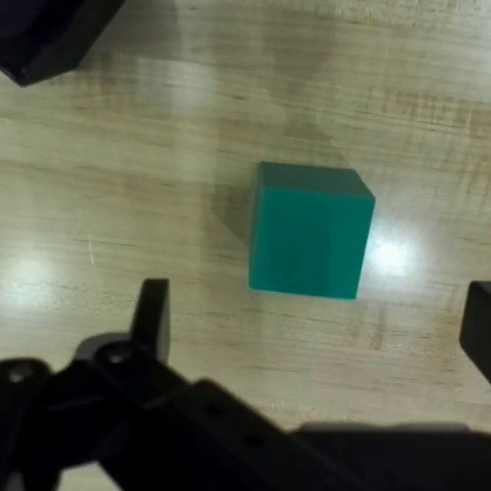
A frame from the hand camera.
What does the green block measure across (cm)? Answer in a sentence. The width across the green block works out to 4.5 cm.
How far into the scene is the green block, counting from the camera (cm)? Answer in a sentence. Along the camera's viewing axis, the green block is 20.9 cm out.
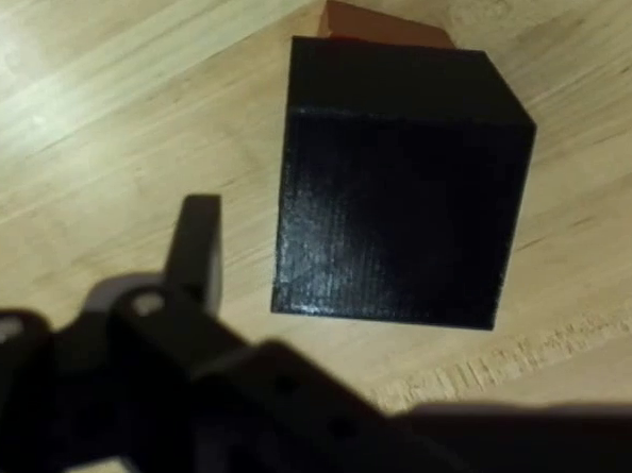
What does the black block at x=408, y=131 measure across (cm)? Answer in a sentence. The width across the black block at x=408, y=131 works out to 6.6 cm.
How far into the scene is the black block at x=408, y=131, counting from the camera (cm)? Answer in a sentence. Along the camera's viewing axis, the black block at x=408, y=131 is 20.9 cm out.
